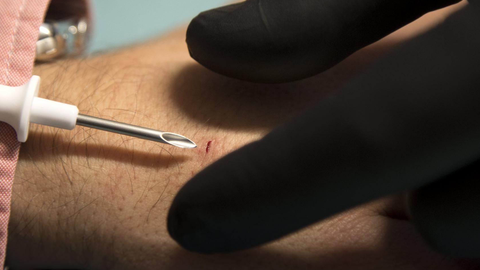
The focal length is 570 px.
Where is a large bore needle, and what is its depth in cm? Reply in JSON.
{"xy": [134, 131], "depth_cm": 12.8}
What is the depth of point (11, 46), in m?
0.142
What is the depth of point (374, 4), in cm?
12.5
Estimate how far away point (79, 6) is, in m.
0.187
